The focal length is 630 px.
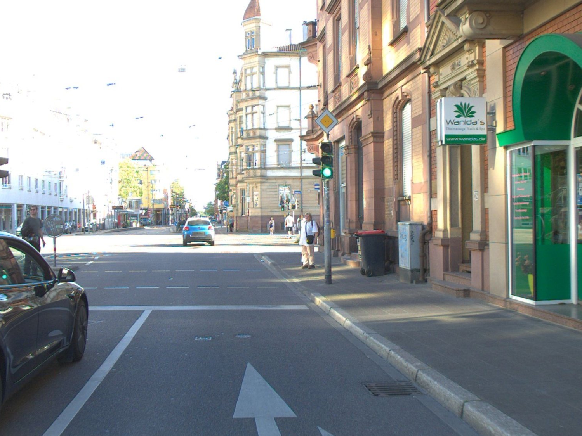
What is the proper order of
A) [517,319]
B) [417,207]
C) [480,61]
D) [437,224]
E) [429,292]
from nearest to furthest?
[517,319], [480,61], [429,292], [437,224], [417,207]

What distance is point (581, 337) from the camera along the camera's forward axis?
24.5 ft

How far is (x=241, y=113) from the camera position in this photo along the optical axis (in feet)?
235

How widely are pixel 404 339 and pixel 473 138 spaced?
12.2ft

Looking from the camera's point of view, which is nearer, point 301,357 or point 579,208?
point 301,357

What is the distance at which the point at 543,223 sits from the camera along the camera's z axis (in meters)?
9.21

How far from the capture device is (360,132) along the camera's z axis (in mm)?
19782

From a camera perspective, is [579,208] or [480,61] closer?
[579,208]

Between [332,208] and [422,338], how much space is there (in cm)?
1485

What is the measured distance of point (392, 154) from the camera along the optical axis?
53.2 ft

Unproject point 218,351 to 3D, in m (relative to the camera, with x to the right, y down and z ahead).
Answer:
(-0.86, 1.51, 7.44)

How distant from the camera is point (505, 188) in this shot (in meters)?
9.87

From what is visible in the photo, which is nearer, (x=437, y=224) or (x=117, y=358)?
(x=117, y=358)

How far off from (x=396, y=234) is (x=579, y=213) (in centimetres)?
680

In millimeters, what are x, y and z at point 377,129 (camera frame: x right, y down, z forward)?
(2336, -2268, 16911)

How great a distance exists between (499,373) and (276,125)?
5991 centimetres

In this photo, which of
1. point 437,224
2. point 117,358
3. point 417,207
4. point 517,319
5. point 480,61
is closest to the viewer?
point 117,358

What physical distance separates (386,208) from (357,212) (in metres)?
2.78

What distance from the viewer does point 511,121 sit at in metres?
9.75

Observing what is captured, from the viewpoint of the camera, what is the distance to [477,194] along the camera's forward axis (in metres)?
11.0

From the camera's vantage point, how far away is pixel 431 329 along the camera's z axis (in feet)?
27.6

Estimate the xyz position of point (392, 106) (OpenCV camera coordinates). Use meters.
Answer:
(2.62, -2.74, 16.28)

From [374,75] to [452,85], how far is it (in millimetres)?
5093
